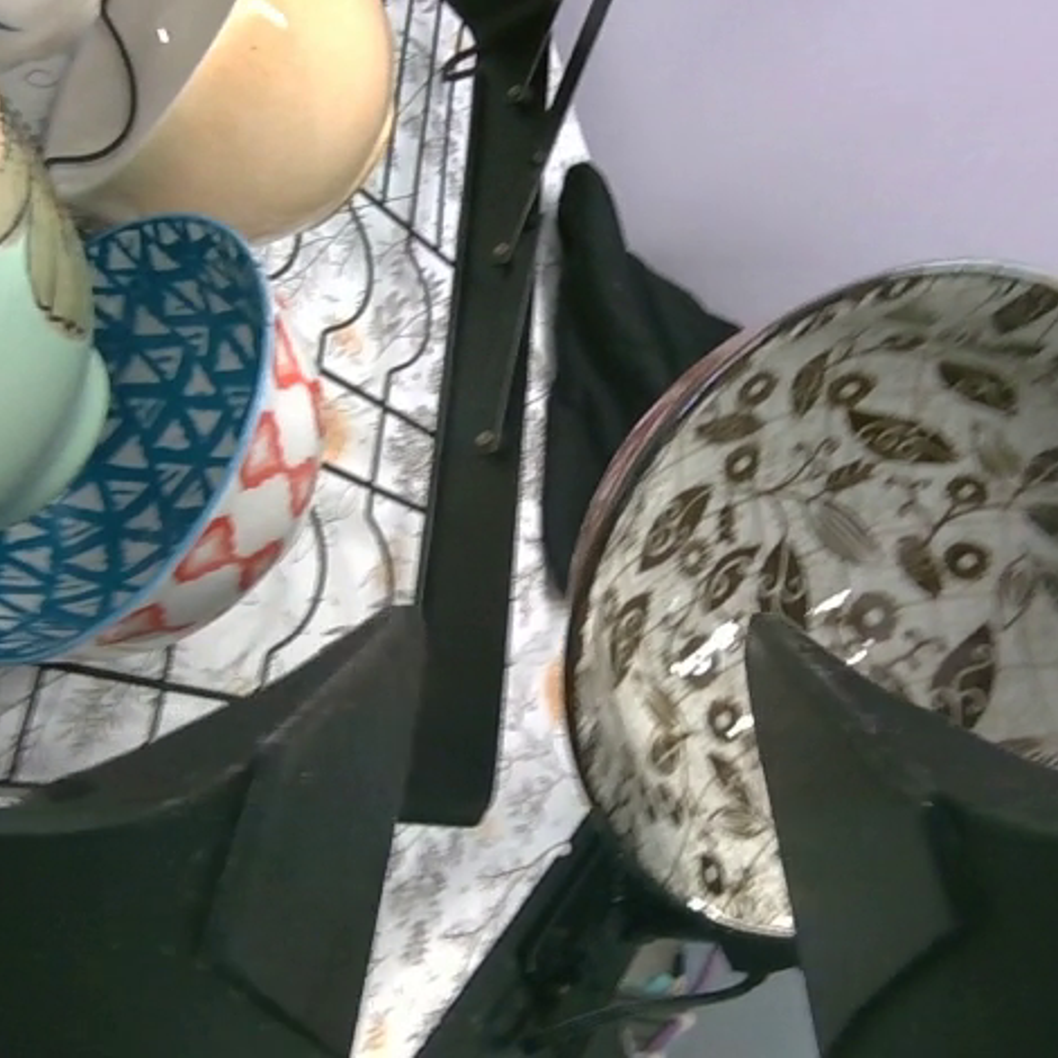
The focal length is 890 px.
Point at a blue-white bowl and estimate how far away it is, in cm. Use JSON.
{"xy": [25, 595], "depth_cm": 22.6}
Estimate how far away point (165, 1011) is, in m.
0.061
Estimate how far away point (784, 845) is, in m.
0.105
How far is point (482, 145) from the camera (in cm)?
43.6
